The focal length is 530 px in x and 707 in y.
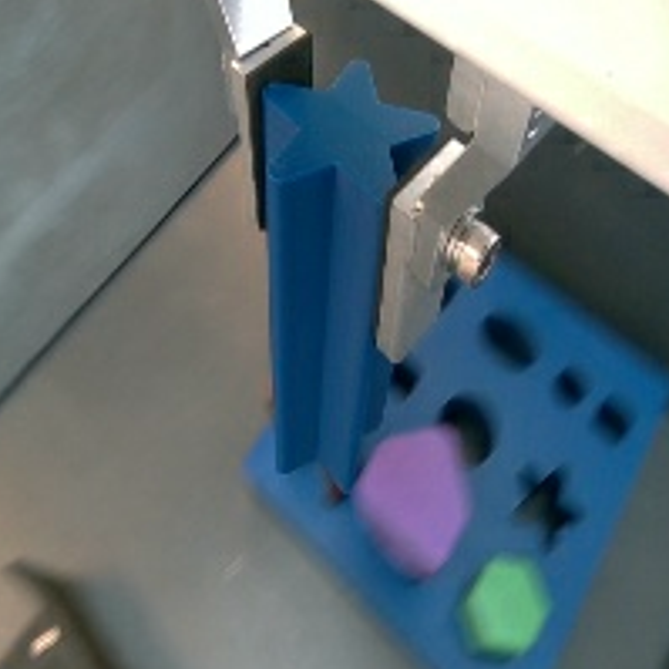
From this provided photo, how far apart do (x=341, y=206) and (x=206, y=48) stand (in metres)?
0.48

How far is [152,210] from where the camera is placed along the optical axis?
20.72 inches

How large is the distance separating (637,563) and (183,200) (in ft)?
1.56

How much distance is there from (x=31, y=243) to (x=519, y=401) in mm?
438

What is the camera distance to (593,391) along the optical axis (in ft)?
1.30

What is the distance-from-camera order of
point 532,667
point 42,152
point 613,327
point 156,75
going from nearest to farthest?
point 532,667
point 613,327
point 42,152
point 156,75

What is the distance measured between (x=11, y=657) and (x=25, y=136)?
33.7 cm

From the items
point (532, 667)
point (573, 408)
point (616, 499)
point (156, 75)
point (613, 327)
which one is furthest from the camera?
point (156, 75)

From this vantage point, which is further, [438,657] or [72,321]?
[72,321]

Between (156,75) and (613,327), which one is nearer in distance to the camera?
(613,327)

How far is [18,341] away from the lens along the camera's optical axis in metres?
0.48

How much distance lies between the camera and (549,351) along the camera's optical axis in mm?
408

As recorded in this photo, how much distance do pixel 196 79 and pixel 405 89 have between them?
21.4 centimetres

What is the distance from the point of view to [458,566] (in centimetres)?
35.9

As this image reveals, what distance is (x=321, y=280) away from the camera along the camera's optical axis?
0.448 feet

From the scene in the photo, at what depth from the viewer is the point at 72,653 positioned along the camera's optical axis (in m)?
0.35

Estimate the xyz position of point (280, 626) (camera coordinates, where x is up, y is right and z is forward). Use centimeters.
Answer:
(-17.0, -4.2, 39.8)

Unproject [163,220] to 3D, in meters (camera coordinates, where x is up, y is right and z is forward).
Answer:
(0.088, -0.176, 0.533)

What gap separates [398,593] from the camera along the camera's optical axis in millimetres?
355

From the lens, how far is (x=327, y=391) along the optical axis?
0.16 metres

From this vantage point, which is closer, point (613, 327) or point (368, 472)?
point (368, 472)

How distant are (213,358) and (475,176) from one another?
1.315 feet

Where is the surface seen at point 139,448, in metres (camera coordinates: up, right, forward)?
(-0.076, -0.172, 0.454)
